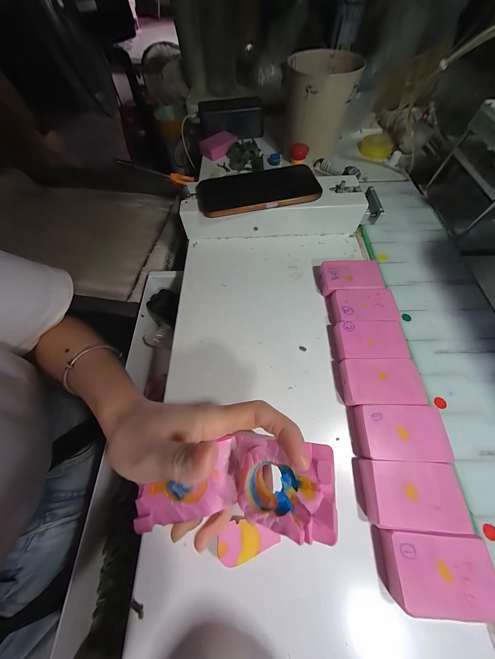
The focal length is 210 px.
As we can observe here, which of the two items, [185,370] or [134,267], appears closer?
[185,370]

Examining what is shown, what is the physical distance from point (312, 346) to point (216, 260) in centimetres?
18.0

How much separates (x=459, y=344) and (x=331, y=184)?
0.262 meters

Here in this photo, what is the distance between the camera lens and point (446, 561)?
0.151 metres

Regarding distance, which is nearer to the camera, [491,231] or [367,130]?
[491,231]

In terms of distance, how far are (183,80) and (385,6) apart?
526mm

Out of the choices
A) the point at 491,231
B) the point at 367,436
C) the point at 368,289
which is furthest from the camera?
the point at 491,231

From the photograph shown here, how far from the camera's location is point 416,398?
19.9 cm

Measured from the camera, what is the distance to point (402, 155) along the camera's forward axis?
0.416 meters

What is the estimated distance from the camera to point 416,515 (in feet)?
0.530

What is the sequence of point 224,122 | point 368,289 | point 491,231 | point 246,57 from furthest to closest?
point 246,57, point 224,122, point 491,231, point 368,289

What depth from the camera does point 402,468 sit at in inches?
6.89

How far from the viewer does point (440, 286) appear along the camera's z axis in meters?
0.267

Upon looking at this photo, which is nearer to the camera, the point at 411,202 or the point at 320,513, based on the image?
the point at 320,513

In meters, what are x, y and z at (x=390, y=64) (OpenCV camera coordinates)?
(0.315, -0.586, 0.468)

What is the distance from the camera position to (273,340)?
25.0cm

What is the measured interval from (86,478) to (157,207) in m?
0.566

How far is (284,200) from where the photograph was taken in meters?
0.277

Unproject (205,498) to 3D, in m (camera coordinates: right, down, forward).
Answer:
(-0.029, 0.114, 0.143)

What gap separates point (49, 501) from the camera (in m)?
0.240

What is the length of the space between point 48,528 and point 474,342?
0.513 meters

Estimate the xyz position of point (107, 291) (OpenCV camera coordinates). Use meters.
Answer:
(-0.278, -0.076, 0.421)

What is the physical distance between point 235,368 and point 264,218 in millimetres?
210
